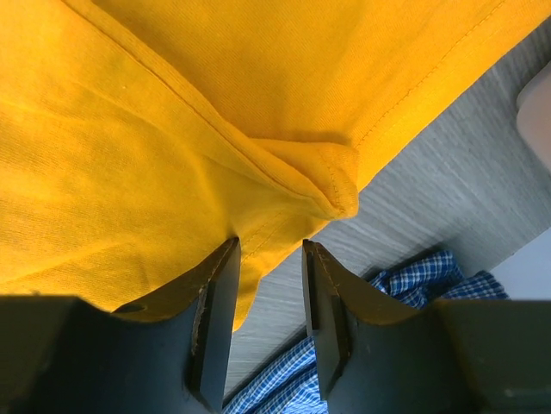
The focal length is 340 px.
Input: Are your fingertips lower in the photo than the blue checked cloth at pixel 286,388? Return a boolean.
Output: false
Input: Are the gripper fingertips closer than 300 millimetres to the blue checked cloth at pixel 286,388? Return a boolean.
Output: true
